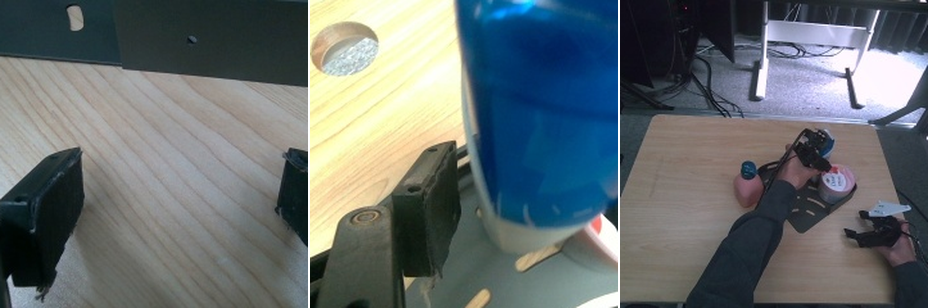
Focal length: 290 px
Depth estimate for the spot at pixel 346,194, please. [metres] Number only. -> 0.197
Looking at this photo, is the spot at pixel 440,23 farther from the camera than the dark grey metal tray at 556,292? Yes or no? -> Yes.
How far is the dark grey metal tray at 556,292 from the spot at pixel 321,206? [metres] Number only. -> 0.154
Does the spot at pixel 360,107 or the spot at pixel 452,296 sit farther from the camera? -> spot at pixel 360,107
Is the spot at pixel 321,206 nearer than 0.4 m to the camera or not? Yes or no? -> Yes.
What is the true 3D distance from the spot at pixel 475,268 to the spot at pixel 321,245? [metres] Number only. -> 0.094
